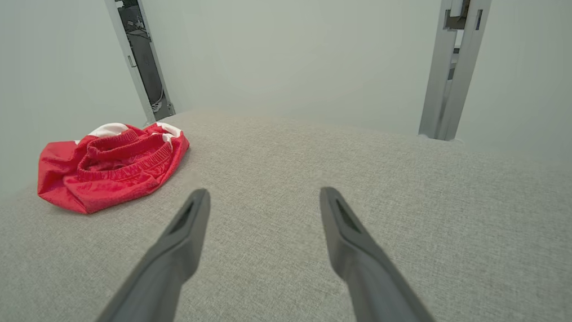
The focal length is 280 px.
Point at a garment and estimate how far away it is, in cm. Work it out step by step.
Position in the image: (111, 166)
Edges: (37, 189), (187, 140)
Size in pixels = √((187 - 37)² + (189 - 140)²) = 158 px
Actual size ≈ 19.9 cm
Depth = focal length × actual size / size in pixels = 280 × 19.9 / 158 = 35.3 cm
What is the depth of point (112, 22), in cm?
81.3
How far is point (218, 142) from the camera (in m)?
0.447
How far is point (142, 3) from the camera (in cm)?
101.5
